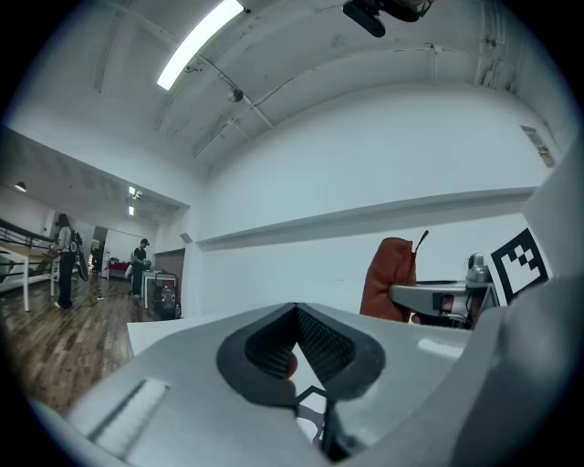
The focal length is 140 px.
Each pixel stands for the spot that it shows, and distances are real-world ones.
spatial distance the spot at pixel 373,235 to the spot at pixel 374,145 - 71 cm.
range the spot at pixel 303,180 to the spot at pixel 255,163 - 81 cm.
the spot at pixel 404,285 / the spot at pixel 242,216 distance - 149 cm.
